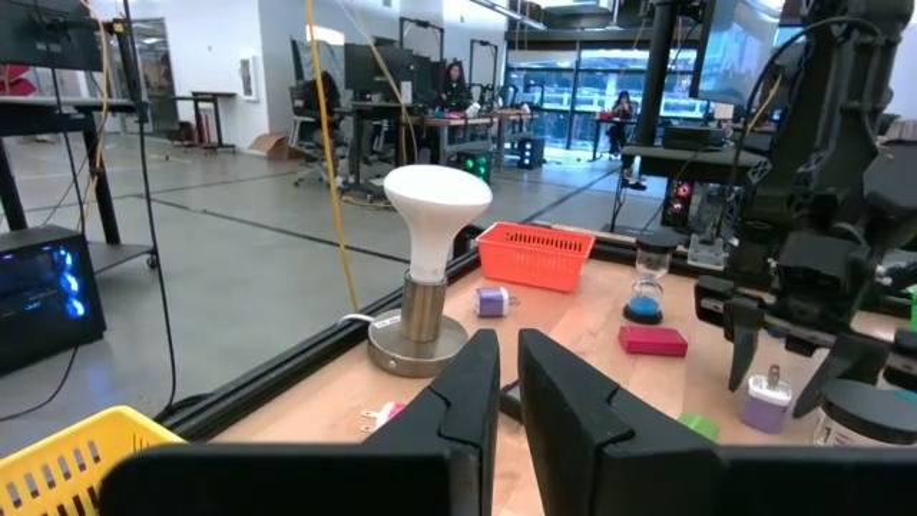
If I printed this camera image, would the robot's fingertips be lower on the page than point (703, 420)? No.
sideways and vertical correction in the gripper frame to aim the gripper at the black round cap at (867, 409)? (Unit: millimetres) It's 200 mm to the right and 97 mm down in the gripper's frame.
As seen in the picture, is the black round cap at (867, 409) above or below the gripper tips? In the picture, the black round cap at (867, 409) is below the gripper tips.
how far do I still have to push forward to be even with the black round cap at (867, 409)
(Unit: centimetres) Estimated 10.3 cm.
